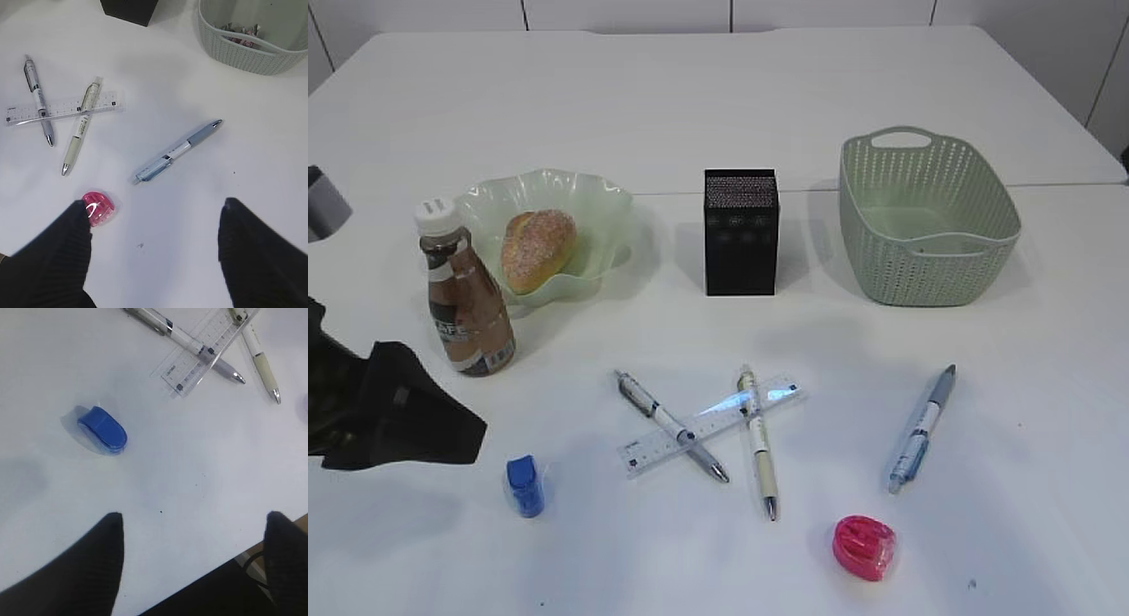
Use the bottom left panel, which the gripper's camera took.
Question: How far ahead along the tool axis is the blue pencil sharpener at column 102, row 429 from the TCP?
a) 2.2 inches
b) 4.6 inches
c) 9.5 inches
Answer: b) 4.6 inches

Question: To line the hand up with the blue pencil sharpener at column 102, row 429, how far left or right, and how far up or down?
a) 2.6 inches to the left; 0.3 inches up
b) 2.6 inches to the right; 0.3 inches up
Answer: a) 2.6 inches to the left; 0.3 inches up

